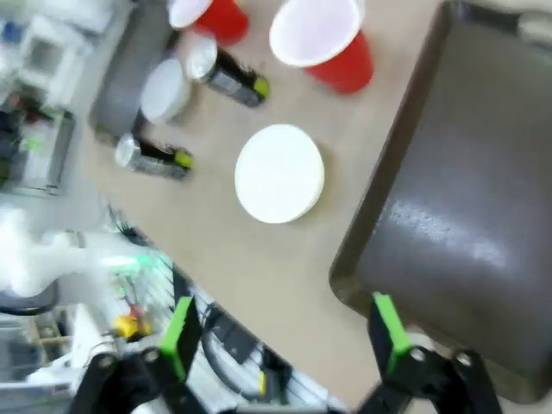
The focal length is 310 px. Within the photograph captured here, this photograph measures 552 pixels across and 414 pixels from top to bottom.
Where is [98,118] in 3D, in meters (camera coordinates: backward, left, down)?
(-0.716, 0.487, -0.257)

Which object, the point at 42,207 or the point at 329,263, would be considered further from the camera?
the point at 42,207

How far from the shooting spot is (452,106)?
0.957ft

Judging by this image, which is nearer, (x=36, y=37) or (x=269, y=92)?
(x=269, y=92)

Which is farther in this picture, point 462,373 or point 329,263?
point 329,263

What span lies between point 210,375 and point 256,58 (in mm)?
670

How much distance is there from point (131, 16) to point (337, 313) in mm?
895

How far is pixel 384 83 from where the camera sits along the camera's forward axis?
1.110 feet

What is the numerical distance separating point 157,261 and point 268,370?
1.399 feet

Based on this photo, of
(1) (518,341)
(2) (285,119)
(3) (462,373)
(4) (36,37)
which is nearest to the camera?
(3) (462,373)

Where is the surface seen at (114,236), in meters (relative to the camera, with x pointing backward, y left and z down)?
(-0.799, 0.469, 0.064)

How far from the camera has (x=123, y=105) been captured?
25.60 inches

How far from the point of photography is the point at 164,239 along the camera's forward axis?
542 mm

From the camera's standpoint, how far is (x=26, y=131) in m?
2.779

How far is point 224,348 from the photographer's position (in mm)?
622

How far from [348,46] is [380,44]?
0.120 metres

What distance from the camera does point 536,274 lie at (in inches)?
9.14

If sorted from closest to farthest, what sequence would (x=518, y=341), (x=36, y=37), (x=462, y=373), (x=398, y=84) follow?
(x=462, y=373) → (x=518, y=341) → (x=398, y=84) → (x=36, y=37)

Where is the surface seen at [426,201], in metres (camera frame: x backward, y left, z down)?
(-0.304, -0.154, -0.013)

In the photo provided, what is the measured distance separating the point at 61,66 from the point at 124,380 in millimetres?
3891

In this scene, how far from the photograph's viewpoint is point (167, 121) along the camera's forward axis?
55.6 cm

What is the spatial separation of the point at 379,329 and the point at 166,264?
72.0 cm

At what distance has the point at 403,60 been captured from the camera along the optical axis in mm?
326
